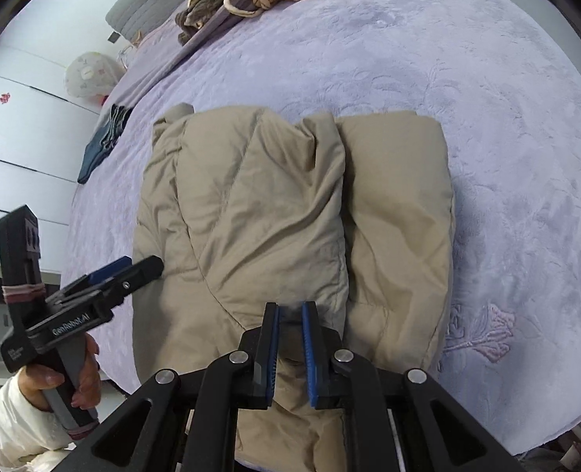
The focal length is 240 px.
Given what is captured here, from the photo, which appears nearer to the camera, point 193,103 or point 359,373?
point 359,373

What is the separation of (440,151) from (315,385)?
13.5 centimetres

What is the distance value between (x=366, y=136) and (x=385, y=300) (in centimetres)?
9.8

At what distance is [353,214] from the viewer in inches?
5.42

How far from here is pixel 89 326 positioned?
11.3 centimetres

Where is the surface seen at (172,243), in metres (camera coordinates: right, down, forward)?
(-0.087, 0.004, 0.163)

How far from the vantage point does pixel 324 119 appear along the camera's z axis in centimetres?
13.9

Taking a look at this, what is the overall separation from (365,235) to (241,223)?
0.069m

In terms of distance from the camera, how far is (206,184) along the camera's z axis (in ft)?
0.490

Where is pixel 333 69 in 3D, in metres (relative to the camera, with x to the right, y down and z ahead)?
(0.060, -0.228, 0.269)

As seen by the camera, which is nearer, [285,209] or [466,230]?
[285,209]

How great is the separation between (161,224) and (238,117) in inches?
3.97

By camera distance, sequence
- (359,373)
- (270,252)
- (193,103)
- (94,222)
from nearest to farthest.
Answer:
(359,373), (270,252), (193,103), (94,222)

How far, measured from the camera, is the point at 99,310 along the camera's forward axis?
12.1 centimetres

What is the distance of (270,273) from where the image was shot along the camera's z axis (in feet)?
0.391

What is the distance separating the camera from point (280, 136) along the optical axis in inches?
5.53

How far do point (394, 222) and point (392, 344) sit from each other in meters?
0.062

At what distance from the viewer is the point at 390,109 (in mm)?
221

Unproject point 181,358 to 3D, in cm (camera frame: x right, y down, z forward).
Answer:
(-7.4, 8.2, 13.6)

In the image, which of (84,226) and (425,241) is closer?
(425,241)

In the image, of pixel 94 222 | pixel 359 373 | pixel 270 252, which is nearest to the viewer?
pixel 359 373

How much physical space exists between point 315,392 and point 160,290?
14.3cm

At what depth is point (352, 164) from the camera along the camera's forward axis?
0.460 ft
